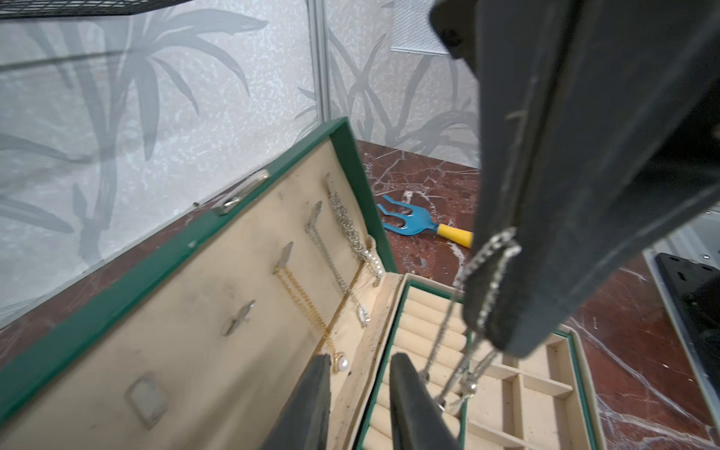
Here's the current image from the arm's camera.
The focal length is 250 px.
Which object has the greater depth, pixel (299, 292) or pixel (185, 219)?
Pixel (185, 219).

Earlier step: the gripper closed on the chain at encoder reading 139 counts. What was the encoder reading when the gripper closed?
139 counts

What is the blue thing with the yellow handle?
It is a small hand fork with blue prongs.

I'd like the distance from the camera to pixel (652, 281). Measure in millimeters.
356 millimetres.

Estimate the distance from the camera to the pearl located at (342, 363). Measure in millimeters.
204 millimetres.

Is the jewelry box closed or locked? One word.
Open

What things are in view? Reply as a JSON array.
["jewelry box", "necklaces", "hand fork", "gripper", "marbled surface", "wall with plant pattern"]

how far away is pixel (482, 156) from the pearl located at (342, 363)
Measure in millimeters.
193 millimetres.

